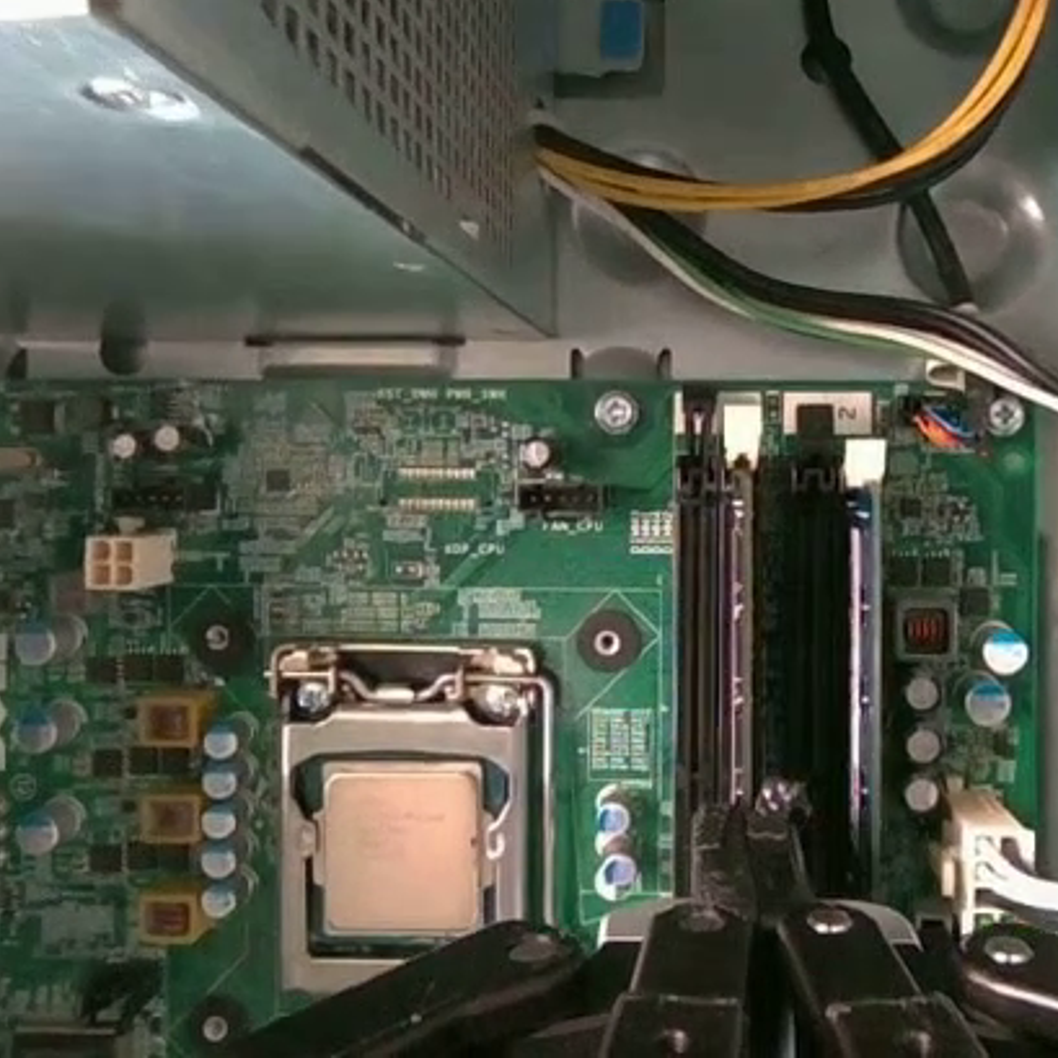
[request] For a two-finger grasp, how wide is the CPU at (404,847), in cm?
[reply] 3.1cm wide.
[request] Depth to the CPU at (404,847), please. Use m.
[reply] It's 0.188m away.
